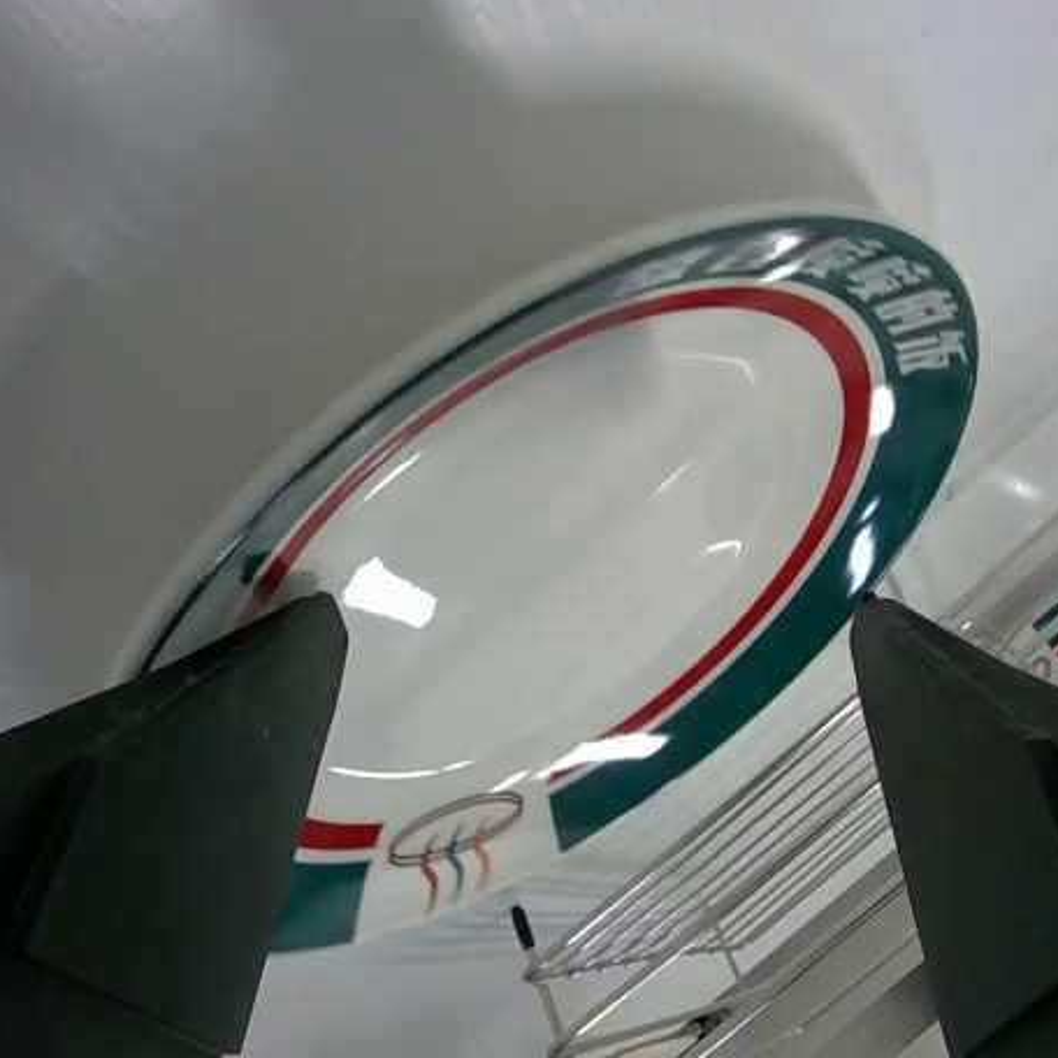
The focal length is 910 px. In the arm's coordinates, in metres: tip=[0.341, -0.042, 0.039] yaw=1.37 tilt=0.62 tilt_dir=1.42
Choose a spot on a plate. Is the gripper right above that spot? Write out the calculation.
Plate: pixel (590, 537)
Going straight down, the gripper lands at: (501, 506)
Error right in the picture: about 0.019 m
Error up in the picture: about -0.022 m
Picture right, in the arm's axes = (cos(yaw), sin(yaw)) = (cos(1.37), sin(1.37)) = (0.199, 0.980)
Picture up, in the arm's axes = (-sin(yaw), cos(yaw)) = (-0.980, 0.199)
Move = error right * picture right + error up * picture up = 0.019 * (0.199, 0.980) + (-0.022) * (-0.980, 0.199) = (0.025, 0.014) m
Target = tip + move = (0.341, -0.042) + (0.025, 0.014) = (0.366, -0.028) m
Distance to move = sqrt(0.025^2 + 0.014^2) = 0.029 m
Lined up (within 0.02 m)? 0.029 >= 0.02, so no
